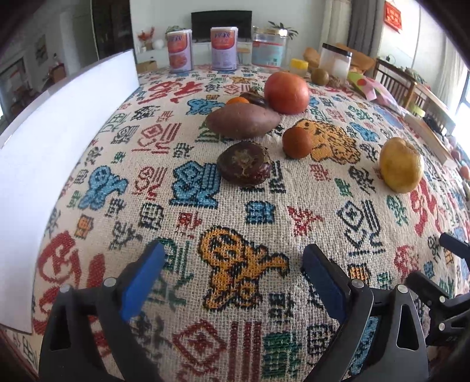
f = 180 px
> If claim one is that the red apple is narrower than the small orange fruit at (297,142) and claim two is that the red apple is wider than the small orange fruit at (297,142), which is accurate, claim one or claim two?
claim two
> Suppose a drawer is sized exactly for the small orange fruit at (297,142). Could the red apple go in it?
no
